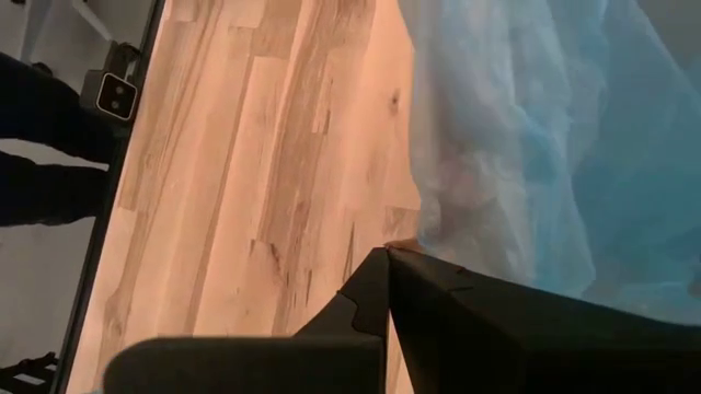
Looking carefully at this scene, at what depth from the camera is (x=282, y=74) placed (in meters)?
0.403

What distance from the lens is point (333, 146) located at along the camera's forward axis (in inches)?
14.98

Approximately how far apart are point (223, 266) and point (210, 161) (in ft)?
0.395

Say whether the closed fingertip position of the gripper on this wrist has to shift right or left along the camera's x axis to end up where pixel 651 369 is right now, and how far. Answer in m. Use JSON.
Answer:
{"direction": "right", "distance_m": 0.019}

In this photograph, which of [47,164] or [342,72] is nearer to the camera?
[342,72]

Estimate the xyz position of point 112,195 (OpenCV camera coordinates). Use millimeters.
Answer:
(-289, -4, 425)

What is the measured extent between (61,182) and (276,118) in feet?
2.620

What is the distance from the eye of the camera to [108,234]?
418mm

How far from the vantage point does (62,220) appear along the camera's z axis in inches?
35.41

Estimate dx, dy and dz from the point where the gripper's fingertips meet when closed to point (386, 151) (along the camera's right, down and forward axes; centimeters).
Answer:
(2.5, -6.8, 26.0)

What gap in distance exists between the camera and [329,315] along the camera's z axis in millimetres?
66

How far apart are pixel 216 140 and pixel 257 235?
0.403 ft

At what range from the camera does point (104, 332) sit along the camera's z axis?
15.81 inches

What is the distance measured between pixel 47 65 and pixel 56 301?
936mm

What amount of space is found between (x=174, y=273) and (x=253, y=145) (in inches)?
6.64

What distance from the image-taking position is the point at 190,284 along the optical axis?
39.0 centimetres

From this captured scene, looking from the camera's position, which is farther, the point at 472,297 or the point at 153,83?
the point at 153,83

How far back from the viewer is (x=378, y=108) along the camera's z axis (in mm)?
377

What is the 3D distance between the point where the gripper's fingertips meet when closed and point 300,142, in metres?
0.297

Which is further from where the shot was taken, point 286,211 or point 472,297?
point 286,211

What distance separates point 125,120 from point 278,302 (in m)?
0.282

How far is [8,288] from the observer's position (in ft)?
4.310

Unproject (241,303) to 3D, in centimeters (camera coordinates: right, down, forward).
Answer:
(-11.7, 11.1, 37.6)

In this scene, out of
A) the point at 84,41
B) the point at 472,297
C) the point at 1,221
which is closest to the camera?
the point at 472,297

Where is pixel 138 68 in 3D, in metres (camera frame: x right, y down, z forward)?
(-0.263, -0.162, 0.434)

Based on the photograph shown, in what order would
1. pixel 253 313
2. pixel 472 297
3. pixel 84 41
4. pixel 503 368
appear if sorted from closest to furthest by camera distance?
pixel 503 368 < pixel 472 297 < pixel 253 313 < pixel 84 41

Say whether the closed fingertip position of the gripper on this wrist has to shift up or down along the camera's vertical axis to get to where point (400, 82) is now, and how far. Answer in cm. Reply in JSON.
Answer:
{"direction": "up", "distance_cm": 14.2}
